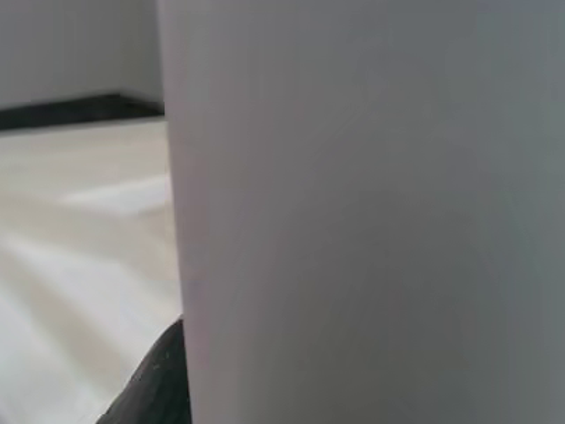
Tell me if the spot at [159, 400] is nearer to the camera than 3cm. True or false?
false
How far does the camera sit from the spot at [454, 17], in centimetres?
Measured from the camera, the spot at [454, 17] is 4.4cm away.
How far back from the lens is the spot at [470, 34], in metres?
Along the camera's viewing axis, the spot at [470, 34] is 0.044m out.
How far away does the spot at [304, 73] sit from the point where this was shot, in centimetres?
The spot at [304, 73] sits 4.9cm from the camera.
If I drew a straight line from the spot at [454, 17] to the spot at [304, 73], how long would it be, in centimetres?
As the crow flies, the spot at [454, 17] to the spot at [304, 73] is 1.3cm.
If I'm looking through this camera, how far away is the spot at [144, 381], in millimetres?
From the viewpoint of this photo, the spot at [144, 381] is 67mm away.
